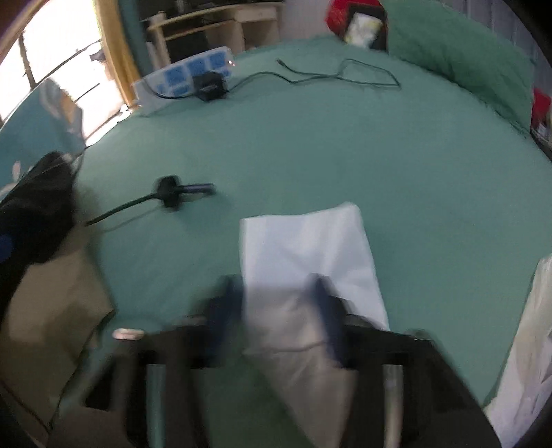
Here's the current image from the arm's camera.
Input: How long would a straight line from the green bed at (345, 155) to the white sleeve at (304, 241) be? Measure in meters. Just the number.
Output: 0.101
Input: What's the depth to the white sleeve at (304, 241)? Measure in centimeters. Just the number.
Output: 13.3
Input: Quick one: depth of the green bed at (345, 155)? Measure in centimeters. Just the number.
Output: 18.2
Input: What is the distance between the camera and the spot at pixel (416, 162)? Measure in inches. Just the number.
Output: 6.9
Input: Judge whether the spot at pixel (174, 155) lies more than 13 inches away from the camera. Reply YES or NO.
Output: NO.
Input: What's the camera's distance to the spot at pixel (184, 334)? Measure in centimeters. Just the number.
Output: 6.7
